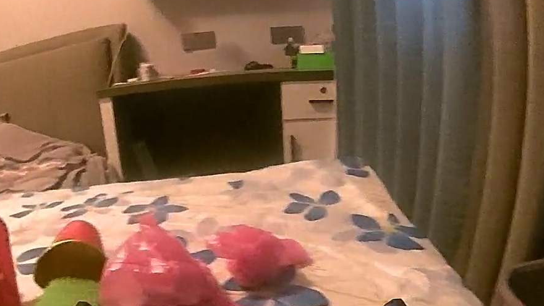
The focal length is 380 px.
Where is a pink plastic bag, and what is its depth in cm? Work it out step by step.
Pixel: (255, 253)
Endpoints: (246, 225), (273, 281)
Apparent size = √((273 - 246)² + (281 - 225)²) = 62 px
True size ≈ 6.1 cm
Distance from the camera = focal length · true size / apparent size = 380 · 6.1 / 62 = 37.4 cm
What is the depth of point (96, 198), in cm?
65.6
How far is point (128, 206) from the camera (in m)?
0.61
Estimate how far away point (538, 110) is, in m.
0.31
